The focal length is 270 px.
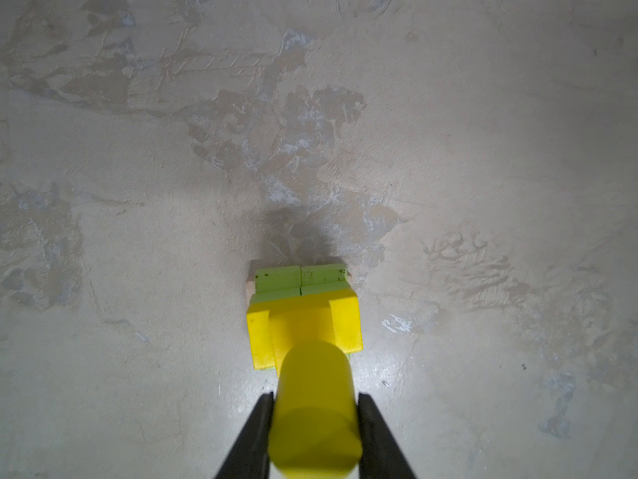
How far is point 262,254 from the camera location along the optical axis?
0.198m

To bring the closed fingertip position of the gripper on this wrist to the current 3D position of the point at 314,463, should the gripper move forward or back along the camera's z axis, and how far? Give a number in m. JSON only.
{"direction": "back", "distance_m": 0.017}

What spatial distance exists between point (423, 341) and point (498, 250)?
93 mm

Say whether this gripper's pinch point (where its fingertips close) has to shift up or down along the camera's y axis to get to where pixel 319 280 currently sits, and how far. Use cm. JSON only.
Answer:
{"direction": "up", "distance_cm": 2.4}

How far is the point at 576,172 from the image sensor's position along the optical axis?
0.730 ft

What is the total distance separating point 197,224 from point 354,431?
6.33 inches

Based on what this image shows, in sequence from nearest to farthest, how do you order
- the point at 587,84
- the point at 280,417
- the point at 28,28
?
the point at 280,417
the point at 28,28
the point at 587,84

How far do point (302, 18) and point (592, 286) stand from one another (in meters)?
0.312

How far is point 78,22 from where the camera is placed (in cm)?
16.9

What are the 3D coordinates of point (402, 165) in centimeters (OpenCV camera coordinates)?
(6.3, -5.3, 20.4)

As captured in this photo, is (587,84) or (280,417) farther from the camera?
(587,84)

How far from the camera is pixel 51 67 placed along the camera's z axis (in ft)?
0.557

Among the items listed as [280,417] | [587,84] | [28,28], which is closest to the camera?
[280,417]

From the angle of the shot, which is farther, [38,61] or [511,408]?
[511,408]

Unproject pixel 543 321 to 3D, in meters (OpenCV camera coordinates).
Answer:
(0.191, 0.064, 0.233)

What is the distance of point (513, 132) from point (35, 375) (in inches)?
15.49

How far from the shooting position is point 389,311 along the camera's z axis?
8.45 inches

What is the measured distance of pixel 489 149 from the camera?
21.1cm

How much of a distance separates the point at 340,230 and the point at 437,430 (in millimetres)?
179

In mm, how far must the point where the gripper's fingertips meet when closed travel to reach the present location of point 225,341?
128

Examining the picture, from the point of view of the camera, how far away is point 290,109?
19.0 centimetres

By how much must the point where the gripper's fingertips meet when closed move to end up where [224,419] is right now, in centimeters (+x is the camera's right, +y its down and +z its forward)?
(-7.0, 8.0, 11.2)

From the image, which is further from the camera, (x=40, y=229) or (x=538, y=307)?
(x=538, y=307)

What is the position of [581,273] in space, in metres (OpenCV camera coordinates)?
(0.224, 0.027, 0.232)

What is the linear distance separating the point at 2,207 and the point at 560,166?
41.3 centimetres

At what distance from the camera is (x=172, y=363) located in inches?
7.81

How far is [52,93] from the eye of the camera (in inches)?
6.75
